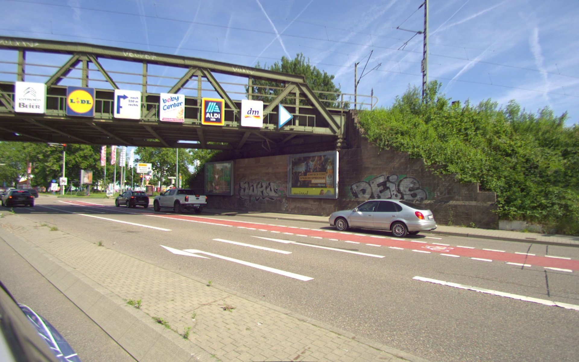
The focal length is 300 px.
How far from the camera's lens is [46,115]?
1530 centimetres

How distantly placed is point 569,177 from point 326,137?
12.6 m

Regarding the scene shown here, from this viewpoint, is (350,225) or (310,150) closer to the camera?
(350,225)

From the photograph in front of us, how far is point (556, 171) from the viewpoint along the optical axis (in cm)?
1528

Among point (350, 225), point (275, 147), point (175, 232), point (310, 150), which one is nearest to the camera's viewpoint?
point (175, 232)

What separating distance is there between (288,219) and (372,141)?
6624 millimetres

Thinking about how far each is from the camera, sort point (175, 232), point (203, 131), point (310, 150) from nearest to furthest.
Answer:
point (175, 232) < point (203, 131) < point (310, 150)

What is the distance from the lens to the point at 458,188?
46.0 feet

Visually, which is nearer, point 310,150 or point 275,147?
point 310,150

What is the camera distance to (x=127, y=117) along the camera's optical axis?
15.9 m

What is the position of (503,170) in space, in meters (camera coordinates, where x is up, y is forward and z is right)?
(0.44, 14.06, 10.22)

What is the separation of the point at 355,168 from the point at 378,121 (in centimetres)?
301

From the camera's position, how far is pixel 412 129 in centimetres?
1661

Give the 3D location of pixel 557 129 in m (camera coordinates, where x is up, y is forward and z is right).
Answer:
(3.01, 18.56, 16.78)

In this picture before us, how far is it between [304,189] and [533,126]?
1468 cm

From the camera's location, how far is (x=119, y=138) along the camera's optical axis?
21206 millimetres

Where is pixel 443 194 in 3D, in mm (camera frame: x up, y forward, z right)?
(-671, 14454, 7628)

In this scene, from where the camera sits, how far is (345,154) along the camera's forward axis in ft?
59.3

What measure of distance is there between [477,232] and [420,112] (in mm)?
9093

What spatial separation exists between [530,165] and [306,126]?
12.1 meters

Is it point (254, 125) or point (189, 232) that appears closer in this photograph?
point (189, 232)

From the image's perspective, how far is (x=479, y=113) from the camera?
17997 mm

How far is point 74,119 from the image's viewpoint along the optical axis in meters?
15.6
